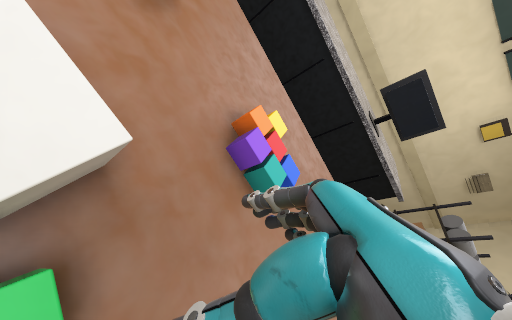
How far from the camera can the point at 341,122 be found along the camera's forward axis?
2134 mm

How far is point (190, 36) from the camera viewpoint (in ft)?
1.351

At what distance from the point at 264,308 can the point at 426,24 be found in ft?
15.109

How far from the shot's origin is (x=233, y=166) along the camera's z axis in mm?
390

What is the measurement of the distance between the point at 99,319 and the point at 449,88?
15.940 ft

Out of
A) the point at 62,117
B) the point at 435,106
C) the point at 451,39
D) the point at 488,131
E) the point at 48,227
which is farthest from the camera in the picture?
the point at 488,131

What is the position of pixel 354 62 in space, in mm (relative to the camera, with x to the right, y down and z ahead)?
(1809, -1790, 3803)

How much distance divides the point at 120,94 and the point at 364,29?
4334mm

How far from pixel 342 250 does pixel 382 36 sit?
14.826 ft

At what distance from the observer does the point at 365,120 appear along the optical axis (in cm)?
200.3

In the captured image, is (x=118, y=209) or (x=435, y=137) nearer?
(x=118, y=209)

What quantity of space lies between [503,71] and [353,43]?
7.167 ft

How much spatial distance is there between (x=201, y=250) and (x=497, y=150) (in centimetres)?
537.7

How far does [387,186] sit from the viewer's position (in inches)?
89.10

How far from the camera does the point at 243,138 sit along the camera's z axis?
1.187ft

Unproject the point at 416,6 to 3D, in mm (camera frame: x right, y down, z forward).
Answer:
(2432, -2326, 3138)

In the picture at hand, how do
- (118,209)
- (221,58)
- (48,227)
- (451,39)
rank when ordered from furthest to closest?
(451,39), (221,58), (118,209), (48,227)

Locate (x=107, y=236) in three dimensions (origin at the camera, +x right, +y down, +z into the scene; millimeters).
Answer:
(-153, 79, 214)

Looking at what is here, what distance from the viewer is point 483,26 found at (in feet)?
9.724

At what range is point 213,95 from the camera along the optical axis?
0.410 meters

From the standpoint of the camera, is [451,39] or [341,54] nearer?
[341,54]

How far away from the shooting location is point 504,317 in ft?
0.107

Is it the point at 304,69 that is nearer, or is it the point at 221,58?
the point at 221,58
